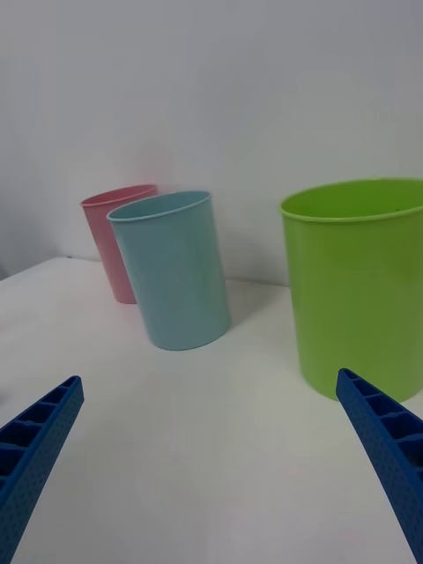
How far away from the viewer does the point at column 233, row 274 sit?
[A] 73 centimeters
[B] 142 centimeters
[A] 73 centimeters
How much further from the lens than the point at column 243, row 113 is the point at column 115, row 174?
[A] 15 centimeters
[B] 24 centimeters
[B] 24 centimeters
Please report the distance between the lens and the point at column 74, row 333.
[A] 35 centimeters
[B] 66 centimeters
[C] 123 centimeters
[B] 66 centimeters
